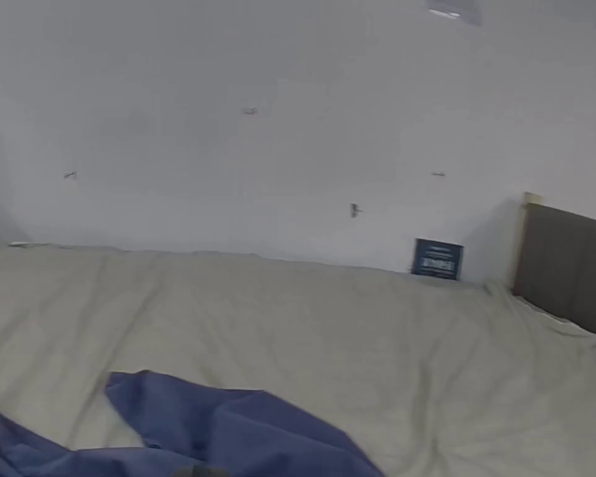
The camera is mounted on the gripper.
> Between the surface at (497, 385) and the surface at (338, 147), how much farther out is the latter? Tell me briefly.
Around 24.5 in, I think.
> Between the surface at (456, 368) and the surface at (332, 228), how much farther out is the latter? Tell me briefly.
Around 24.4 in, I think.
> Between the surface at (180, 353) and the surface at (263, 110), how much farther out is the latter? Tell me briefly.
Around 24.2 in, I think.
> How far from the surface at (456, 368) is the surface at (180, 353)? Tell me briefly.
Somewhere around 17.4 in.
> I'm wondering how far the surface at (332, 228) is from the surface at (275, 404). Tell me briefly.
Close to 33.3 in.
> what is distance of the surface at (275, 404) to the camera
Tell me briefly.
Around 13.1 in.
> Estimate, in the real 3D scene, the distance from the surface at (497, 385) to the surface at (338, 147). Tell me briefly.
They're about 32.1 in apart.
